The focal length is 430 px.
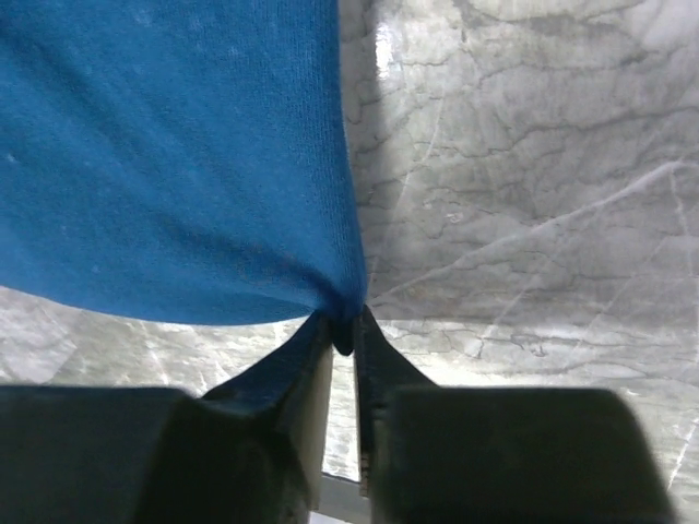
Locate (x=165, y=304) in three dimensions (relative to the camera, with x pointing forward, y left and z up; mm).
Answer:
(165, 74, -17)

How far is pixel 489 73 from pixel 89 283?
0.164 m

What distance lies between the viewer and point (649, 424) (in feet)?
0.104

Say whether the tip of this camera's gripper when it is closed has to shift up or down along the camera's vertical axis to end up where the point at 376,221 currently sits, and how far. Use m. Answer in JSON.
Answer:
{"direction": "up", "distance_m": 0.029}

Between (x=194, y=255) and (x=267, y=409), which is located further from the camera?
(x=194, y=255)

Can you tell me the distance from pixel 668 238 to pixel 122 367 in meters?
0.307

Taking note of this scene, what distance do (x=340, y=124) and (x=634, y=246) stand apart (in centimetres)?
7.4

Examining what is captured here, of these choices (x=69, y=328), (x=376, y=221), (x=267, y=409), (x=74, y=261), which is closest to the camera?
(x=267, y=409)

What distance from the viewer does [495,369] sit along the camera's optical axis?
15.3 centimetres

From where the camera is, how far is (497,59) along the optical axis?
0.261 feet

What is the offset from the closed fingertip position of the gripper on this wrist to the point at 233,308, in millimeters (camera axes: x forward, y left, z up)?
(8, 40, 1)

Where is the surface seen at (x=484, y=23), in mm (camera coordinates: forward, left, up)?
(76, -23, 42)

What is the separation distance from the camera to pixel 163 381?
0.922 feet

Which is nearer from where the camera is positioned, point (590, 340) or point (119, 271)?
point (590, 340)

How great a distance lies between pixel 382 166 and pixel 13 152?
12.0 cm

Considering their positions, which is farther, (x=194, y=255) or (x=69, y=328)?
(x=69, y=328)

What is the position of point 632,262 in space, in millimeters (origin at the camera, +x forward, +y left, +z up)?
(103, -66, -1)

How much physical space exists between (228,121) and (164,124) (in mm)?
21

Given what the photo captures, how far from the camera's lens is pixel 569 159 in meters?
0.089

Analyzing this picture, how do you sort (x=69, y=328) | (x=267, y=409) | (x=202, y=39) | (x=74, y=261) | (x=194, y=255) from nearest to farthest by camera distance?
(x=267, y=409) < (x=202, y=39) < (x=194, y=255) < (x=74, y=261) < (x=69, y=328)

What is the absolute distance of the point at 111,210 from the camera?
0.143 metres

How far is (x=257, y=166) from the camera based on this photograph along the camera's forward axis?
111 millimetres

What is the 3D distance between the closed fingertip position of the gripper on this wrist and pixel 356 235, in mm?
40

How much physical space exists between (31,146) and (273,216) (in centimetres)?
8.2

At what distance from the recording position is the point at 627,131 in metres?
0.081

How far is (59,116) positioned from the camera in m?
0.120

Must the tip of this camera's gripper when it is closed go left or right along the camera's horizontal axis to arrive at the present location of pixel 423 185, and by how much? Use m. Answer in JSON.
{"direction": "right", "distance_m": 0.021}
